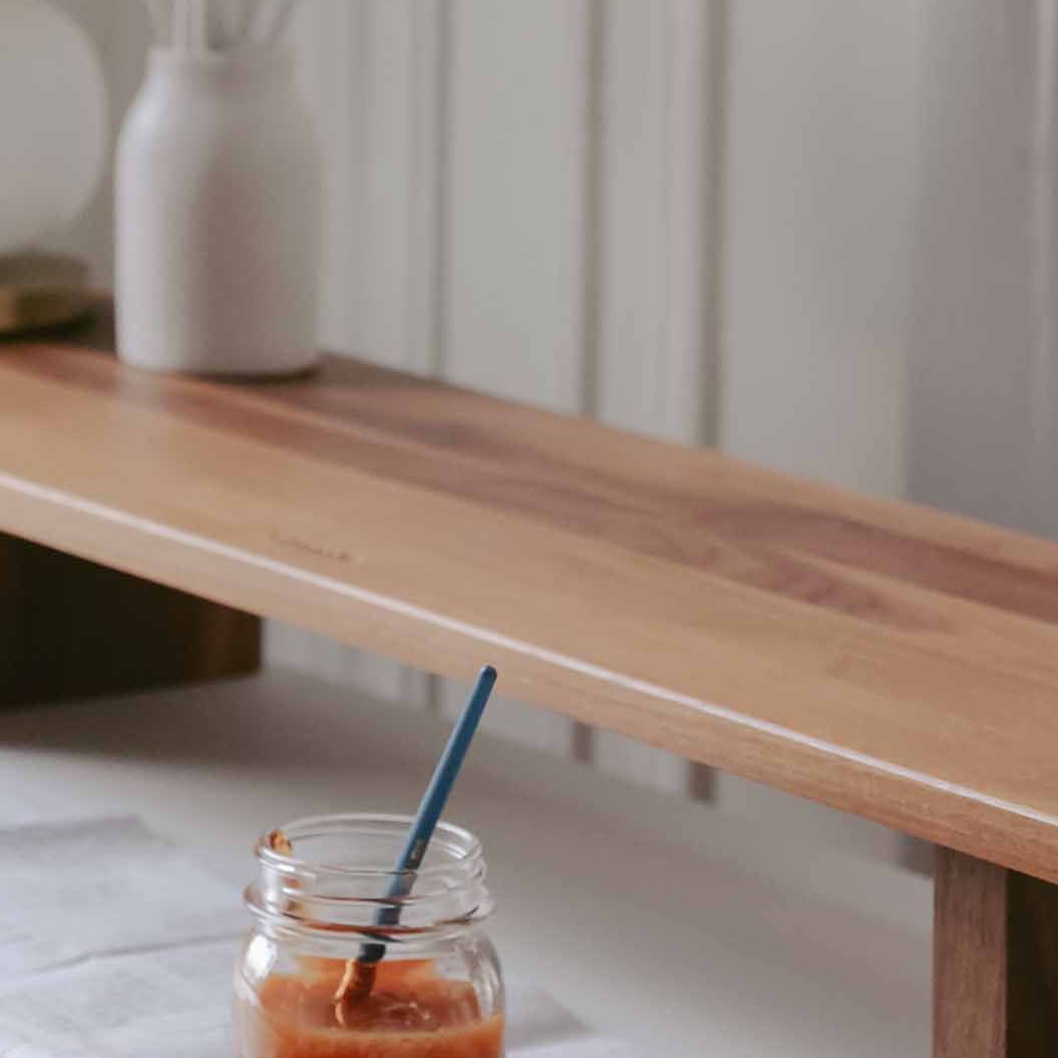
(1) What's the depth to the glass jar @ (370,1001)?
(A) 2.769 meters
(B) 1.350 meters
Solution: (B)
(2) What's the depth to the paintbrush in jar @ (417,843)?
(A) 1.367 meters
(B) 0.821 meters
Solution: (A)
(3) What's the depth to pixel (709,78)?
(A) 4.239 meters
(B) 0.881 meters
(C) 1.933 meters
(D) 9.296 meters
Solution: (C)
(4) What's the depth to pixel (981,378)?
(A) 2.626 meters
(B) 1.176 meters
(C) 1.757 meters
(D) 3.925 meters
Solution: (C)
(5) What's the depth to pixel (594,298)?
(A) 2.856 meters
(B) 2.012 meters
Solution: (B)
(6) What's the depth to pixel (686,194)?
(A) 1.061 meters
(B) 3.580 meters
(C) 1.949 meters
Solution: (C)
